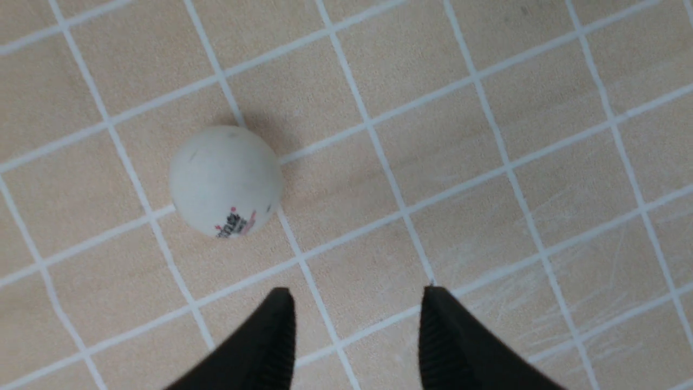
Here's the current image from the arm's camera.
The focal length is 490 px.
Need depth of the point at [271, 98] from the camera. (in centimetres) Approx. 19.8cm.
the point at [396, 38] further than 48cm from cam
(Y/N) N.
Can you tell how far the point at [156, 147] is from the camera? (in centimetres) Approx. 19.6cm.
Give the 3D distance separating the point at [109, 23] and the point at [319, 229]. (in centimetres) Approx. 11.5cm.
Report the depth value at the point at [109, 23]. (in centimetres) Approx. 19.1cm.
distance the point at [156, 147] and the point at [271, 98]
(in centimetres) Approx. 5.0cm.
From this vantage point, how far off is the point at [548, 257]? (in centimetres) Approx. 21.1cm.
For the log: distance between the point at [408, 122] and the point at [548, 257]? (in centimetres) Approx. 8.4cm.
